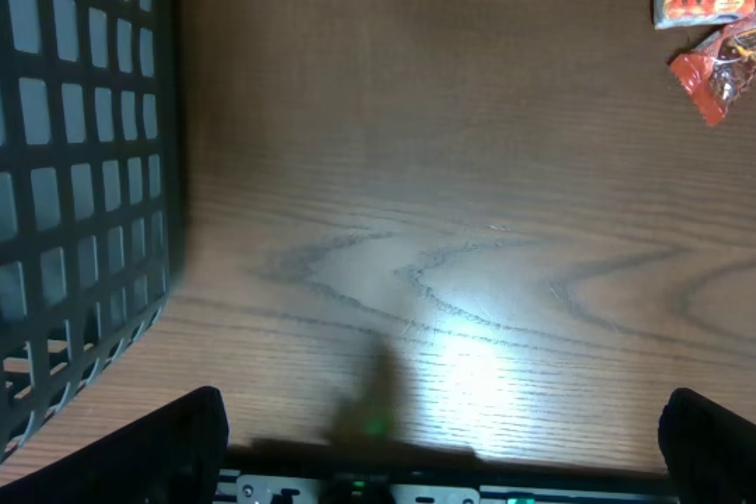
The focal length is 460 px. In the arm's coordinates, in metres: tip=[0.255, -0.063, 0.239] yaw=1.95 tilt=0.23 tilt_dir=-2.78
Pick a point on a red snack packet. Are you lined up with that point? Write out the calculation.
Red snack packet: pixel (716, 70)
Spot straight below the gripper: (438, 221)
Offset right in the picture ~ 0.183 m
Offset up in the picture ~ 0.107 m
Picture right, in the arm's axes = (cos(yaw), sin(yaw)) = (cos(1.95), sin(1.95)) = (-0.370, 0.929)
Picture up, in the arm's axes = (-sin(yaw), cos(yaw)) = (-0.929, -0.370)
Move = offset right * picture right + offset up * picture up = 0.183 * (-0.370, 0.929) + 0.107 * (-0.929, -0.370) = (-0.167, 0.130) m
Target = tip + move = (0.255, -0.063) + (-0.167, 0.130) = (0.088, 0.067) m
Length of the move = sqrt((-0.167)**2 + 0.130**2) = 0.212 m
Lined up (within 0.02 m)? 0.212 >= 0.02, so no
